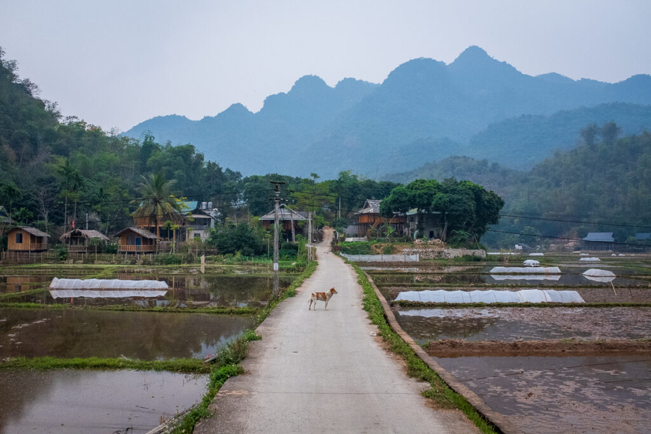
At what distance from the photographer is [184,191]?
70.6 m

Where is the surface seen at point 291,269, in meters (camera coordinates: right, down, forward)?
(-2.28, 3.50, 30.53)

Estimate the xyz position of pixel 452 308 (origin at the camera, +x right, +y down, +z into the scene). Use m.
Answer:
(5.14, 3.69, 18.33)

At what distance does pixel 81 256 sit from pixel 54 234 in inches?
415

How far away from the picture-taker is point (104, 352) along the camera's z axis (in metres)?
10.9

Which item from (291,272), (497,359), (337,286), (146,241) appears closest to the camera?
(497,359)

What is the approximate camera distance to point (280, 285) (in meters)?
23.7

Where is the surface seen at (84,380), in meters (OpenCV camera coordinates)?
(-4.71, 3.20, 8.88)

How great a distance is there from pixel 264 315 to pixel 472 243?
3845cm

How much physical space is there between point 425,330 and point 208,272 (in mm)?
19327

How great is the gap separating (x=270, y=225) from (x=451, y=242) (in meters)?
19.0

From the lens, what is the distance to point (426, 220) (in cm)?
5209

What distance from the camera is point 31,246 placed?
128ft

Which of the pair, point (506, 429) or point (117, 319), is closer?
point (506, 429)

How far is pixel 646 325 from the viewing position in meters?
15.3

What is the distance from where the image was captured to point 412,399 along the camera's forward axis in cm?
694

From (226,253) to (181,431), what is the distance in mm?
34084

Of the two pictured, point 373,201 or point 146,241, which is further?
point 373,201

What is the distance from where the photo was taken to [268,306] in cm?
1564

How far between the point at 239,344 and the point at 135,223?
145 ft

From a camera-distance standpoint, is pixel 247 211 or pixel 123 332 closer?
pixel 123 332

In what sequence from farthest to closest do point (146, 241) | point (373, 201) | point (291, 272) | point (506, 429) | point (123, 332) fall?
point (373, 201) > point (146, 241) > point (291, 272) > point (123, 332) > point (506, 429)

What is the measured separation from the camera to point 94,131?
77250mm
